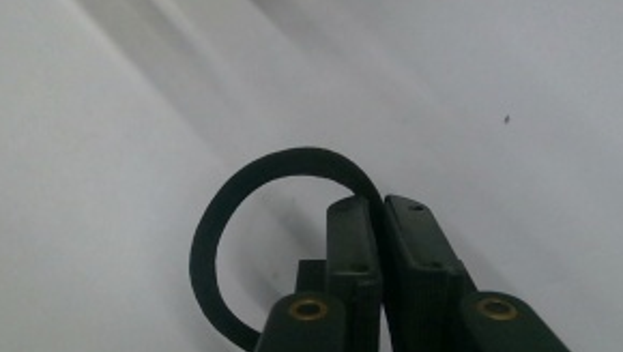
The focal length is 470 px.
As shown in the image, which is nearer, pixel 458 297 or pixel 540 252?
pixel 458 297

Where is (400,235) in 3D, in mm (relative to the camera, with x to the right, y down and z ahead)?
(17, 11, 86)

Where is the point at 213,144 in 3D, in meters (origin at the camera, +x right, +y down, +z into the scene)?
(-0.028, -0.009, 0.139)

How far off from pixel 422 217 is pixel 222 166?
0.066 m

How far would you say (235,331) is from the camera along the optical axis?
4.37 inches

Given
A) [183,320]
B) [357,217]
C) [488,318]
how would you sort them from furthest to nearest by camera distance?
1. [183,320]
2. [357,217]
3. [488,318]

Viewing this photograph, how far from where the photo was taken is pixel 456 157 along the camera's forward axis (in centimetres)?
14.0

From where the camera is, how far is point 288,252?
13.2 cm

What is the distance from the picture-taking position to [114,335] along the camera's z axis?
0.126m

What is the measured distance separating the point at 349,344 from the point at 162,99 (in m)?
0.101

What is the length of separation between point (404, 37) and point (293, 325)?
11.0 cm

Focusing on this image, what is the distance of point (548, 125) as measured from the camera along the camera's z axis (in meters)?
0.143

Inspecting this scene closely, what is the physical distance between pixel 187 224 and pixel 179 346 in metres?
0.034

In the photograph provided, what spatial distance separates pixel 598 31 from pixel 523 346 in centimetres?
13.2

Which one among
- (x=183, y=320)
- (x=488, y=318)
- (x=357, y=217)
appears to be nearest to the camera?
(x=488, y=318)

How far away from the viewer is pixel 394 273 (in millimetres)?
83

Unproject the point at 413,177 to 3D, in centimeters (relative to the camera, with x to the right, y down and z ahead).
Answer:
(3.1, 0.0, 13.8)

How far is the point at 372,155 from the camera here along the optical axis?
0.139m

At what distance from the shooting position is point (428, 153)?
0.140 m

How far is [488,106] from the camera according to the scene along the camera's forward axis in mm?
144

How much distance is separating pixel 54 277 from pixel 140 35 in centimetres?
7.5

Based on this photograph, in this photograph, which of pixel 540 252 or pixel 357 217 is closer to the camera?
pixel 357 217

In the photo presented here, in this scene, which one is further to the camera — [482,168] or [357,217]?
[482,168]
